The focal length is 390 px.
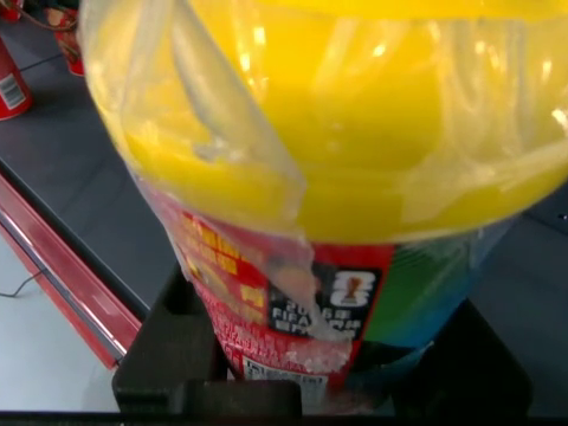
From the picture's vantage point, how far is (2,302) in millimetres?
1236

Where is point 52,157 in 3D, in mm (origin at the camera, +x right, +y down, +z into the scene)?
(-239, -57, 390)

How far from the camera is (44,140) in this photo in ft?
1.34

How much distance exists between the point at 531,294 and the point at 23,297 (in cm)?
142.1

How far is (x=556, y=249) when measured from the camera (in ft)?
1.10

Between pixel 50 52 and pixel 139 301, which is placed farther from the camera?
pixel 50 52

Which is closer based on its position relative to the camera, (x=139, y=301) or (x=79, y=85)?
(x=139, y=301)

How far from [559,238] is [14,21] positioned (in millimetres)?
787

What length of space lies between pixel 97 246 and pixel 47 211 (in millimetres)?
77

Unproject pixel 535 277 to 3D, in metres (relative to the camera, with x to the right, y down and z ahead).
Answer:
(0.198, 0.051, 0.316)

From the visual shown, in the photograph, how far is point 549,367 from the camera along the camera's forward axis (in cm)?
26.9

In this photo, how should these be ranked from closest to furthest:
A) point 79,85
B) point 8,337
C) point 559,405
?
point 559,405 < point 79,85 < point 8,337

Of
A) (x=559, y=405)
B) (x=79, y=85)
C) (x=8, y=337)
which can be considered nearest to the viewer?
(x=559, y=405)

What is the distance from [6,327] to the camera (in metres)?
1.19

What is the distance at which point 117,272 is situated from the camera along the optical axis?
0.991 ft

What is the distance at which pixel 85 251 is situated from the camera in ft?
1.05

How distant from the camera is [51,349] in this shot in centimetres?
113.2

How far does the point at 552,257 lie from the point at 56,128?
1.644 feet

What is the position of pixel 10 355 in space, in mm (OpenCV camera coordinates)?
(-826, 430, 1131)

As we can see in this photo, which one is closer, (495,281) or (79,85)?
(495,281)

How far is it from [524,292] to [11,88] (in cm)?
53.7

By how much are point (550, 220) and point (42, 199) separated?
0.46 metres

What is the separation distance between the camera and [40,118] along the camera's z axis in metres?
0.43
